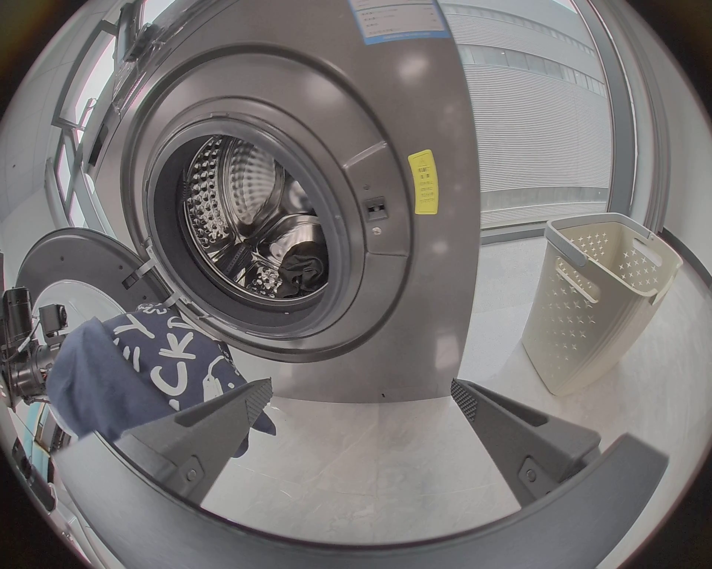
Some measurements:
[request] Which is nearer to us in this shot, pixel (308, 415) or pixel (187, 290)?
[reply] I'd say pixel (187, 290).
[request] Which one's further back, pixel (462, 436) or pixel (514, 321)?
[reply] Pixel (514, 321) is further away.
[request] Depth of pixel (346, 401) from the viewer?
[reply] I'd estimate 45.6 cm.
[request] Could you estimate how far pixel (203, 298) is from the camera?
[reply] Around 29.0 cm.
